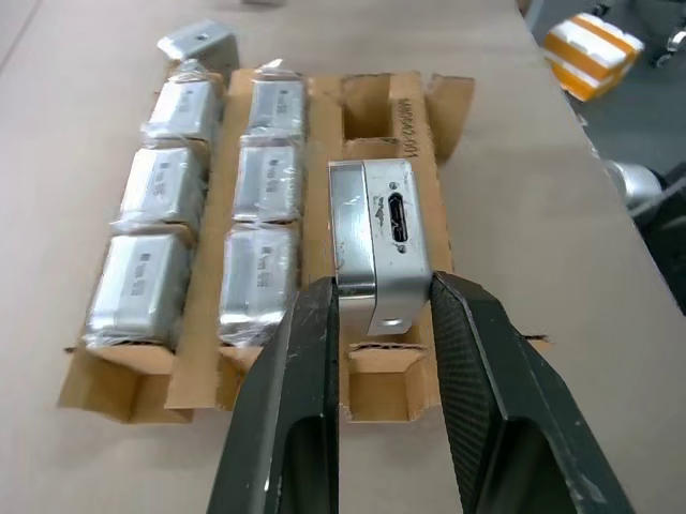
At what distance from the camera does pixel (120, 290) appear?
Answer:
Approx. 5.9 in
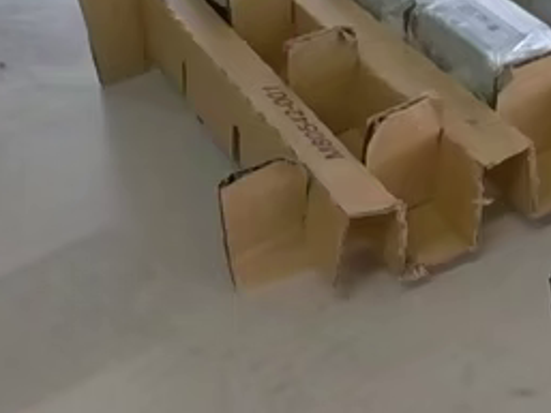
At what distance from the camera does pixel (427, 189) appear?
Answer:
Approx. 10.3 in
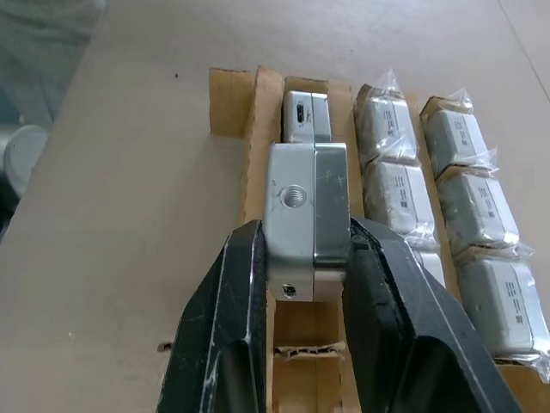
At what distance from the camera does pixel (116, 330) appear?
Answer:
Approx. 6.4 in
